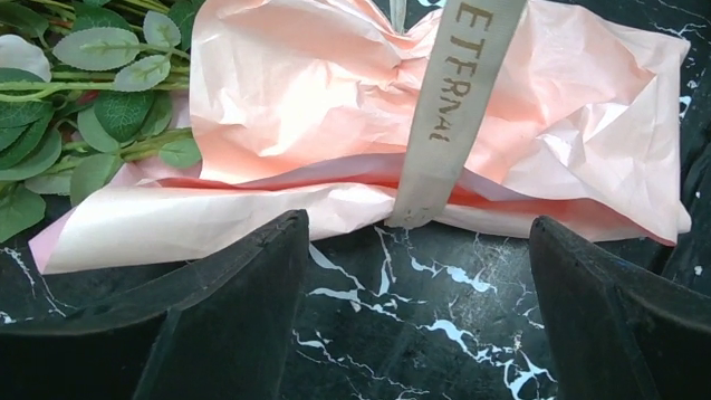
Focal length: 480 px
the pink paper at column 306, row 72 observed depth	24.1 cm
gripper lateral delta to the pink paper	left by 5.7 cm
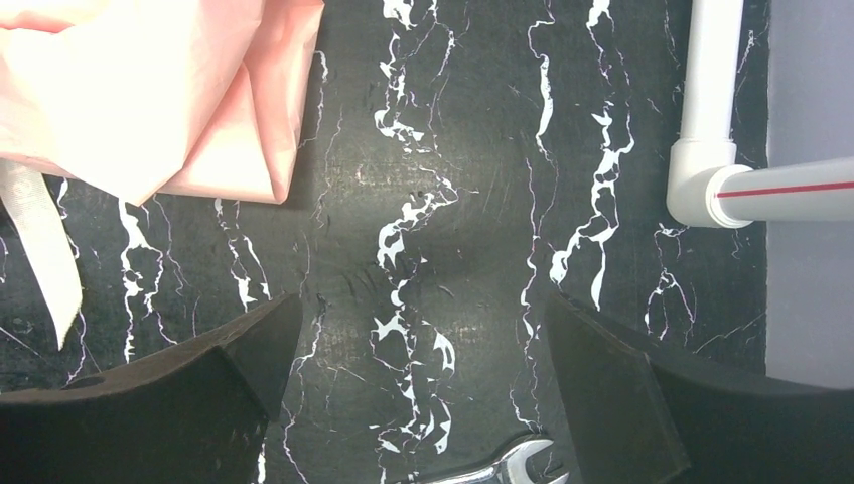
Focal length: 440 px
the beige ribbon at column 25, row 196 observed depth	24.8 cm
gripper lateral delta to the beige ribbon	left by 22.8 cm
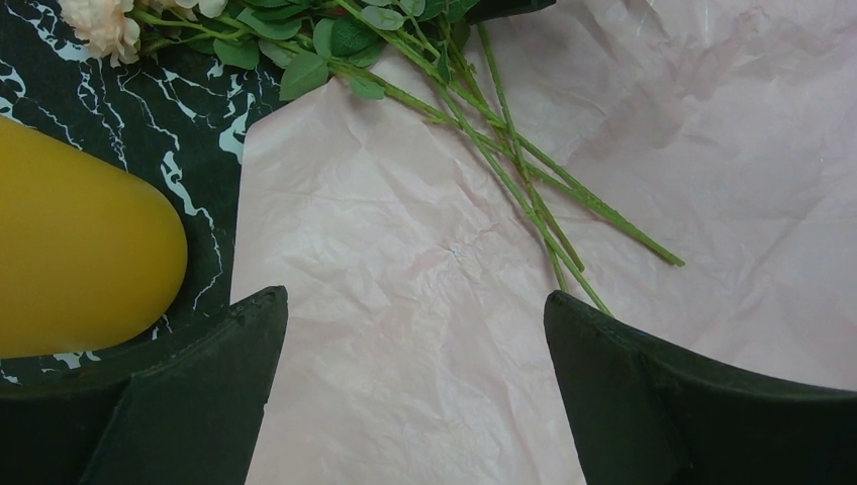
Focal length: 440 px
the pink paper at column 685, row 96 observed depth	36.1 cm
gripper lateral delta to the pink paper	right by 22.4 cm
